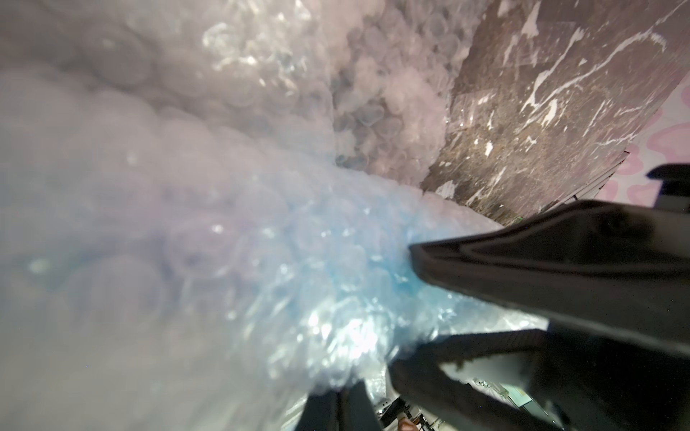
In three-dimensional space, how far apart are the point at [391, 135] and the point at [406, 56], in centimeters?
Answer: They're about 2.9 cm apart.
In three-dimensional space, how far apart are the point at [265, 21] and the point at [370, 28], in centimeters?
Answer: They're about 3.4 cm apart.
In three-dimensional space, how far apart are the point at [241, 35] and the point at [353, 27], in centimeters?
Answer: They're about 3.4 cm apart.
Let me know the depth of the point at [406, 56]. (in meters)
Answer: About 0.090 m.
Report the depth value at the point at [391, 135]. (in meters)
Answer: 0.108 m or so.
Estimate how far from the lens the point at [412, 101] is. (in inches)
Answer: Roughly 4.1 in from the viewpoint.
